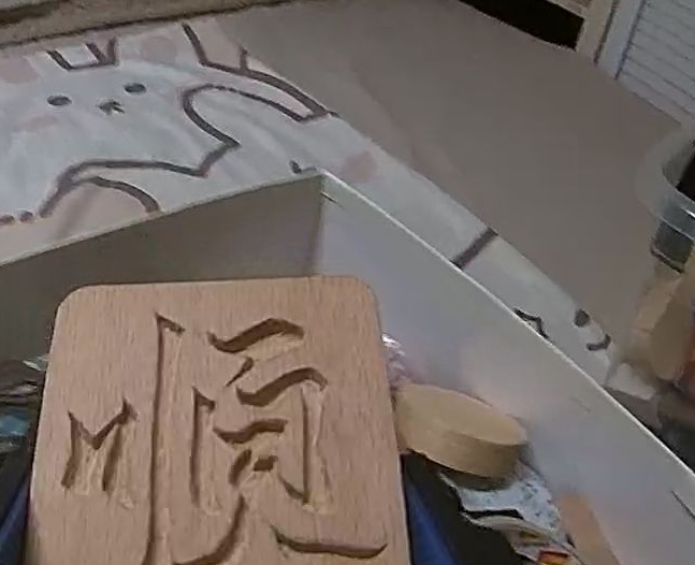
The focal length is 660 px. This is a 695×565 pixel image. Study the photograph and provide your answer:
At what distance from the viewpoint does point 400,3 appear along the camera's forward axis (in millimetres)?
1040

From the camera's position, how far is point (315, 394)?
114 mm

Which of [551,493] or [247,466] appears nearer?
[247,466]

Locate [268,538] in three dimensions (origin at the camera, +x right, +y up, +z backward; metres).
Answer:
(-0.011, -0.039, -0.096)

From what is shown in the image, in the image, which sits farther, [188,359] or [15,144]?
[15,144]

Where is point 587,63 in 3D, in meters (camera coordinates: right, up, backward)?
(0.408, 0.354, -1.004)

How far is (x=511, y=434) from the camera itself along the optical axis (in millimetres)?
294

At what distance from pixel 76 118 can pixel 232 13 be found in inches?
15.28

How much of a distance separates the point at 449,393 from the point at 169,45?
0.588 metres

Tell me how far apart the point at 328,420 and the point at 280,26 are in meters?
0.823

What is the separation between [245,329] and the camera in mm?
118

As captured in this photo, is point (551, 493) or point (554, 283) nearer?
point (551, 493)

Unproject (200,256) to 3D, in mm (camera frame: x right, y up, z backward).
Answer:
(-79, 14, -349)

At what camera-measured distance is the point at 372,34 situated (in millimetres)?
903

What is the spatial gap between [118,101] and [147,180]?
0.153 m

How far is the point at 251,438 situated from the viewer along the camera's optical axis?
0.354ft

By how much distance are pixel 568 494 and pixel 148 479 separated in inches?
10.42

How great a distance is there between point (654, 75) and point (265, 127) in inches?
27.18

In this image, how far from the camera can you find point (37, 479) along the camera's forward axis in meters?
0.095

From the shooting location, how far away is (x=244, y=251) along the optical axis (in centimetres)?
36.9

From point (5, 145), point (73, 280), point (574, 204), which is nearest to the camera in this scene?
point (73, 280)

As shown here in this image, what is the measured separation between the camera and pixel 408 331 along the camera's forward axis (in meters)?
0.366

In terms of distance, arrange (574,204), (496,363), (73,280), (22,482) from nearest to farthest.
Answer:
(22,482), (73,280), (496,363), (574,204)
